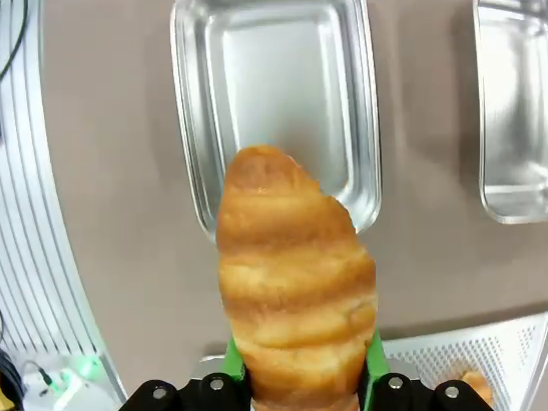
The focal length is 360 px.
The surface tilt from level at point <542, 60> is 27 deg.
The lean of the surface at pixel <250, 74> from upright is 89 deg.
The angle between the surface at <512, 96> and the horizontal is 1 deg.
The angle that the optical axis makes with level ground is 75 deg.
